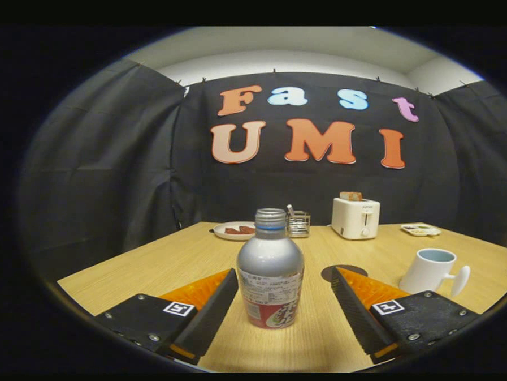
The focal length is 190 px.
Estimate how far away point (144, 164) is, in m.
0.776
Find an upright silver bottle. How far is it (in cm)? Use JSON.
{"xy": [271, 268], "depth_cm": 16.9}
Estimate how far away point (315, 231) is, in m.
0.765
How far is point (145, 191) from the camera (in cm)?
80.4
